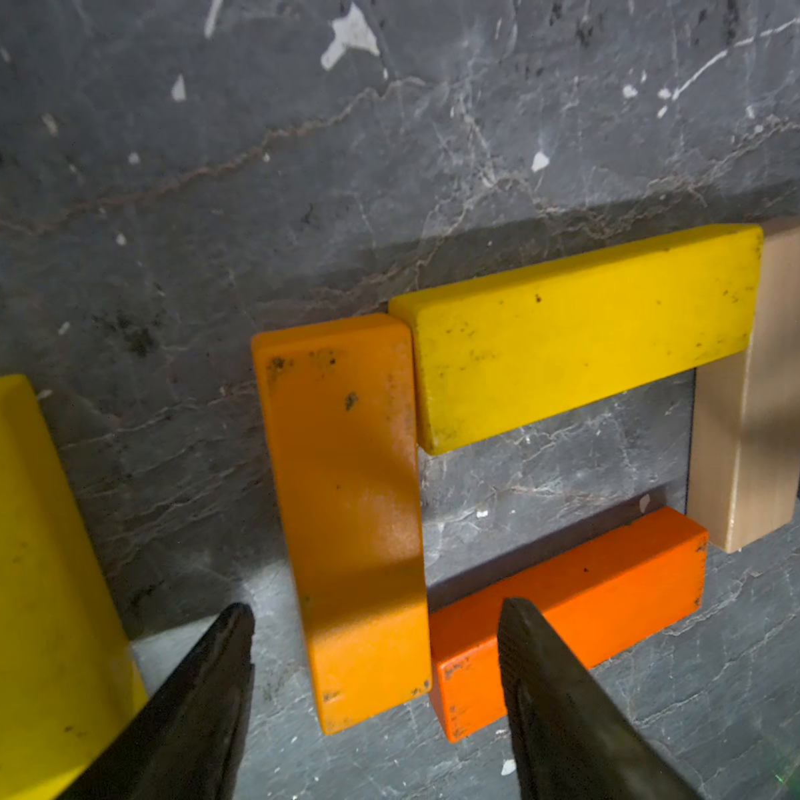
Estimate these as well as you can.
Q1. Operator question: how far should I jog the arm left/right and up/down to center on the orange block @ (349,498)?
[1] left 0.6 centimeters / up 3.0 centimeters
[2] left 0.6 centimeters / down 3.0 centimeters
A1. 1

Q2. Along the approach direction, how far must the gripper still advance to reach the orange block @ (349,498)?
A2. 0.6 centimeters

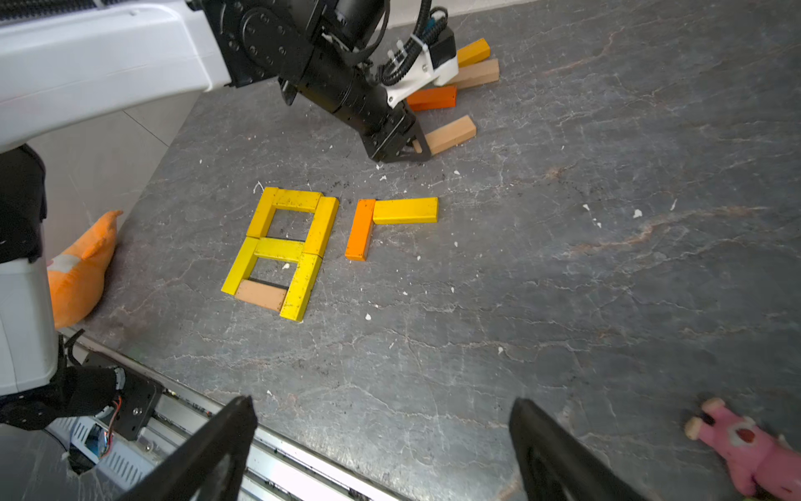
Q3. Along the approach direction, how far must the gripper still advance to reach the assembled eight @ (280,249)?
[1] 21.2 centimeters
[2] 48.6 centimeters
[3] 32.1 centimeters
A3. 3

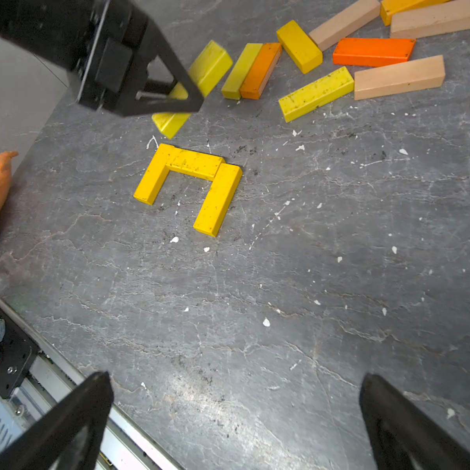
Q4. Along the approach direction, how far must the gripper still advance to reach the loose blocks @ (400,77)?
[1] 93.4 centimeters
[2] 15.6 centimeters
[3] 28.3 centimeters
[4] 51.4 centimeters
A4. 3

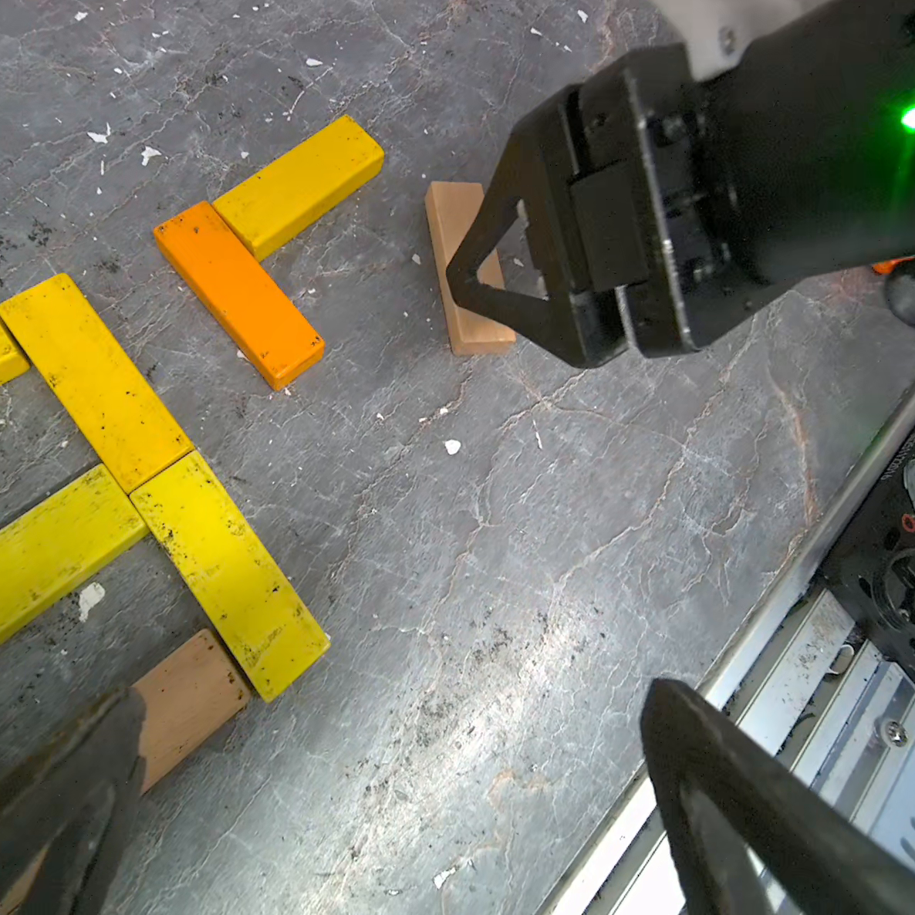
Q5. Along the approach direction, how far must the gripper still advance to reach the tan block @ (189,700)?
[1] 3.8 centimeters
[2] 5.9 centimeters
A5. 2

